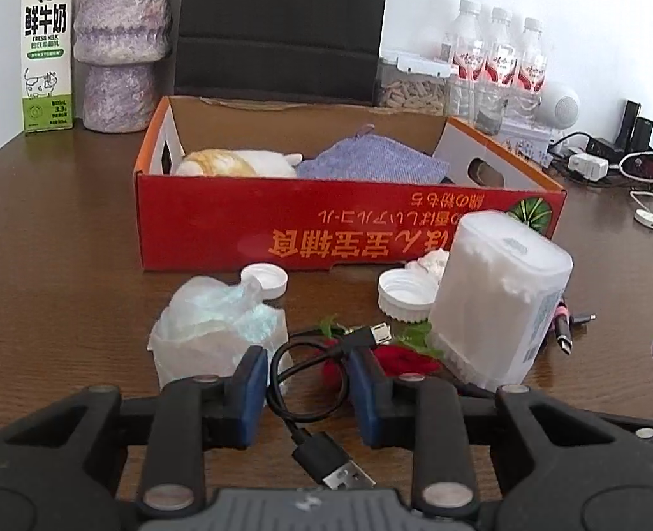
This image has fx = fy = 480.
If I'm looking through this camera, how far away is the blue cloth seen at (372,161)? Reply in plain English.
Estimated at 15.9 inches.

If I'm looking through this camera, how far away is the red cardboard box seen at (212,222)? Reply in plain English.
Estimated at 11.6 inches.

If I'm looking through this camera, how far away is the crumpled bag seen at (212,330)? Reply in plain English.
Estimated at 7.3 inches.

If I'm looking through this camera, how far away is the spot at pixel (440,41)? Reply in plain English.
Estimated at 26.4 inches.

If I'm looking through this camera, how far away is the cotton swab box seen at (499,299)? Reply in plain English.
Estimated at 8.8 inches.

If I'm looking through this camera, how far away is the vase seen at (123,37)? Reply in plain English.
Estimated at 19.2 inches.

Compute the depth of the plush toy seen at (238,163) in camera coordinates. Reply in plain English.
It's about 13.6 inches away.

